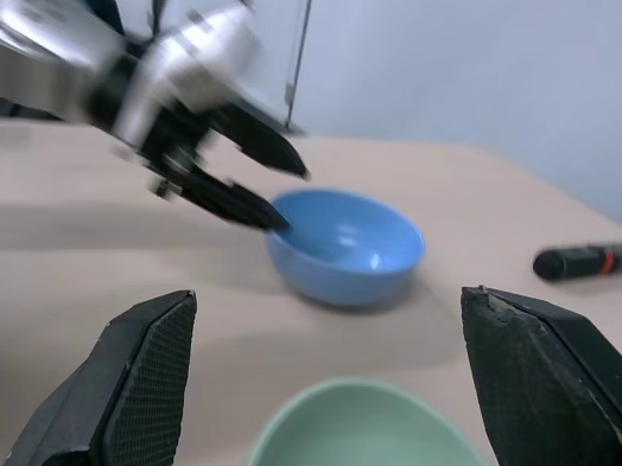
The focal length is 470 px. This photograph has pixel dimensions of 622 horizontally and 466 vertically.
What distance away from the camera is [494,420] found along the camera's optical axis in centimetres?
8.4

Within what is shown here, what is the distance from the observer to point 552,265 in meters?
0.470

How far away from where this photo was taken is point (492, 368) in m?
0.087

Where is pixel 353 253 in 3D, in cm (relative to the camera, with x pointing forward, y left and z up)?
(42.9, -3.8, -1.9)

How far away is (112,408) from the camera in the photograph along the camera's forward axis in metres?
0.060

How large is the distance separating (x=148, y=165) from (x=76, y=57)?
0.071 metres

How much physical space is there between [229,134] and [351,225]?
169 millimetres

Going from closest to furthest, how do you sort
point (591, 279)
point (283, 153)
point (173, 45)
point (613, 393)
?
point (613, 393) < point (173, 45) < point (283, 153) < point (591, 279)

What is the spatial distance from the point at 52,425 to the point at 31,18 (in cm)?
26.9

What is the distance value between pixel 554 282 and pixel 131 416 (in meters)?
0.512

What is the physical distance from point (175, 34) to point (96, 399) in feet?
0.754

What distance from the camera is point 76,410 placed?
5.9 cm

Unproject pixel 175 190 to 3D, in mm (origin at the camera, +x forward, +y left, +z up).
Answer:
(301, 88, 28)

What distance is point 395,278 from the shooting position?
348 millimetres

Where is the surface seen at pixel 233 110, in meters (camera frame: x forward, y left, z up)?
(0.290, 0.048, 0.075)

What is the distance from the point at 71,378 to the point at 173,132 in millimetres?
230

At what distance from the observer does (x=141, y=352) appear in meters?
0.069

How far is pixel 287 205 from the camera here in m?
0.393

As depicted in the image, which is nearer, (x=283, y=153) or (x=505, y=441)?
(x=505, y=441)

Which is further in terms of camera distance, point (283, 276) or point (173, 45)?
point (283, 276)

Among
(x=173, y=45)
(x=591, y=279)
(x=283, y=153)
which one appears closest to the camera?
(x=173, y=45)

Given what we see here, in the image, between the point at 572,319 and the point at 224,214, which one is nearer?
the point at 572,319

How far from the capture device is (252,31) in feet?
0.795
